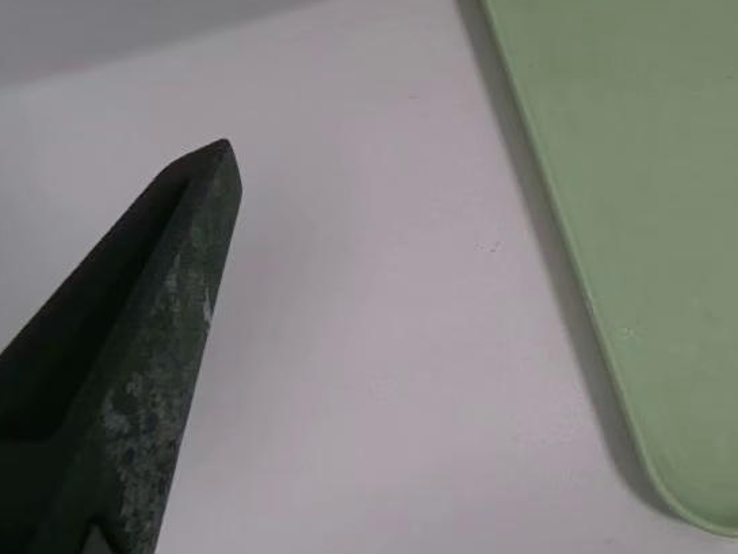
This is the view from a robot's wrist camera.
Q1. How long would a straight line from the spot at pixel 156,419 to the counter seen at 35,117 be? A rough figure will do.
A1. 25cm

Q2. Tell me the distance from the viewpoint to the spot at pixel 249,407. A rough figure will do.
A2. 30cm

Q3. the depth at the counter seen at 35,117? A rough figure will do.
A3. 32cm

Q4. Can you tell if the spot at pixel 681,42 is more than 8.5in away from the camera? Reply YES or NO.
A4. YES

